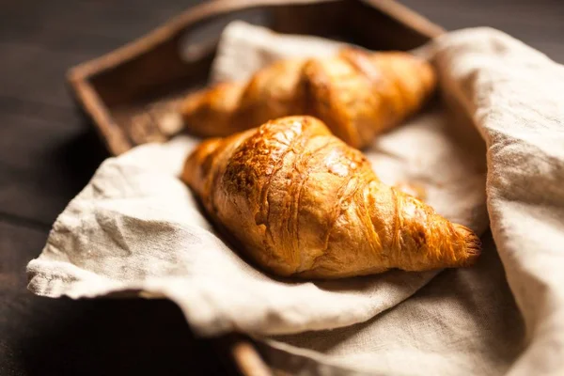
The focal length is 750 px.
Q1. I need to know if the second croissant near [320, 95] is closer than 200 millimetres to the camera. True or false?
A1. false

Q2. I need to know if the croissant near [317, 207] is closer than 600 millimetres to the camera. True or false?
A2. true

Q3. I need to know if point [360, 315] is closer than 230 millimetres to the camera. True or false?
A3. false

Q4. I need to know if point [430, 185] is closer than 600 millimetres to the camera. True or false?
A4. true

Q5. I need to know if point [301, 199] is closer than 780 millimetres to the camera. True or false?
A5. true

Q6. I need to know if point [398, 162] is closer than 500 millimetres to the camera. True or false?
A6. true

